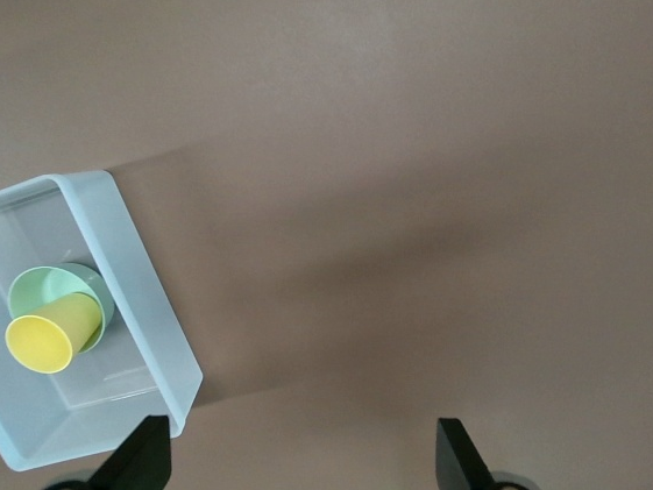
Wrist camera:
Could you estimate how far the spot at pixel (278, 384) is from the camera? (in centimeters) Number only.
62.4
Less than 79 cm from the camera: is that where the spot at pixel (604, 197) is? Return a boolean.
True
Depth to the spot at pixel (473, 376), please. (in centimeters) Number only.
59.3
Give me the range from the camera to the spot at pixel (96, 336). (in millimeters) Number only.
546
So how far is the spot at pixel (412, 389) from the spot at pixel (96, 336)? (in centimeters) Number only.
41.0
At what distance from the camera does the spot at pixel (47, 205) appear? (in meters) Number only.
0.565
